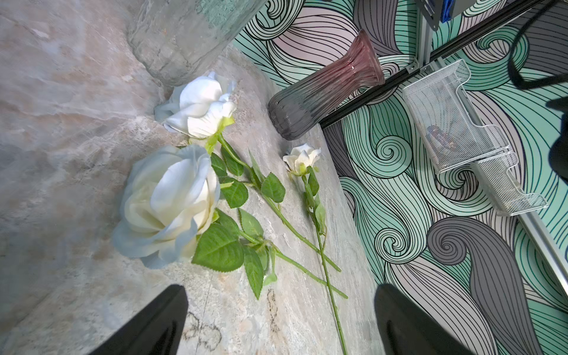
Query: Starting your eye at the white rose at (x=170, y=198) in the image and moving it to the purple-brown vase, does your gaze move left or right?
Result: Right.
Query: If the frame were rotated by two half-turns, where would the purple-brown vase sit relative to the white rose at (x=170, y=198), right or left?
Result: Right.
